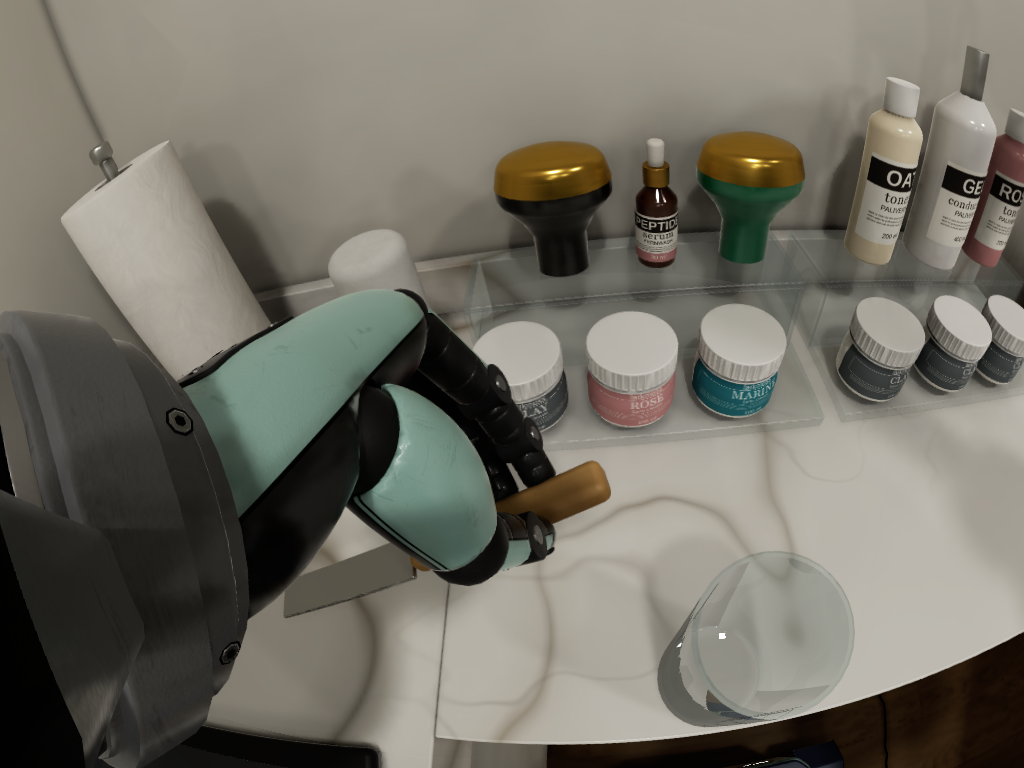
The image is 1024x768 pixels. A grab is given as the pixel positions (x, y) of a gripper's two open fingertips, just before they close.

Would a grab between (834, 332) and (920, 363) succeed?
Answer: Yes

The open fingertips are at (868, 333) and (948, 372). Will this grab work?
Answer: No

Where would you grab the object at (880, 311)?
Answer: [[836, 326], [920, 375]]

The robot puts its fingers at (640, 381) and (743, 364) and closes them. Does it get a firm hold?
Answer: No

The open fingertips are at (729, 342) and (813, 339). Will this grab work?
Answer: No

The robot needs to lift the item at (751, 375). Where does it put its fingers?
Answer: [[683, 349], [790, 377]]

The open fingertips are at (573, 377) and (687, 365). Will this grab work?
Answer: Yes

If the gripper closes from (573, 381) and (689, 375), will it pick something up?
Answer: Yes

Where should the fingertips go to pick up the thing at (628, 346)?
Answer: [[574, 370], [688, 372]]

